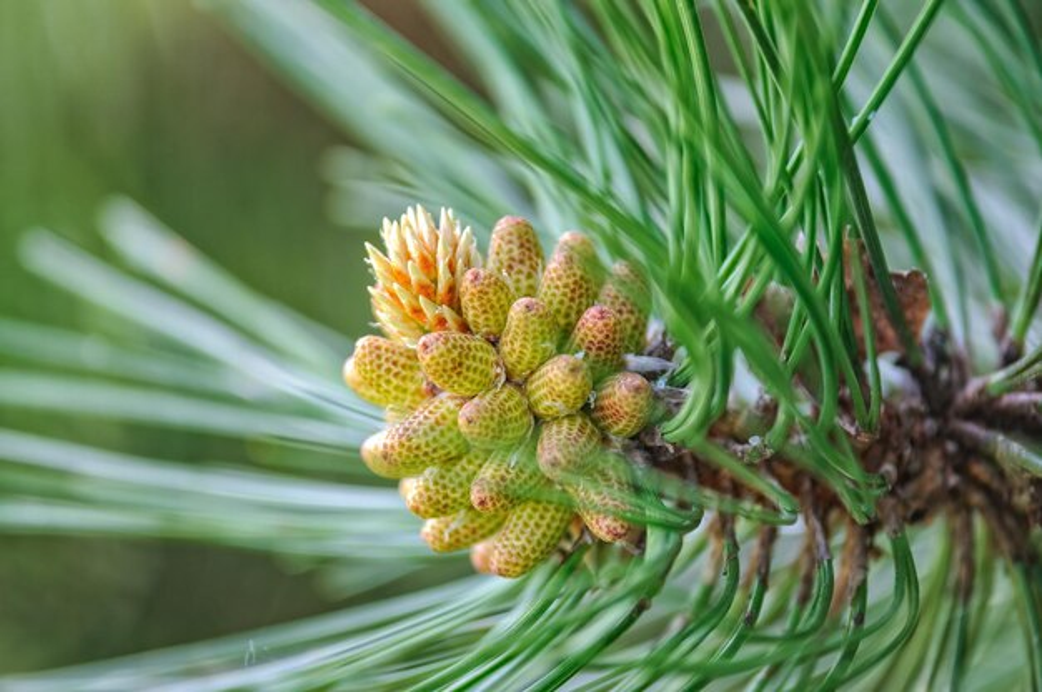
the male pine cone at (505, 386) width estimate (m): 0.032
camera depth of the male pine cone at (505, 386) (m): 0.197
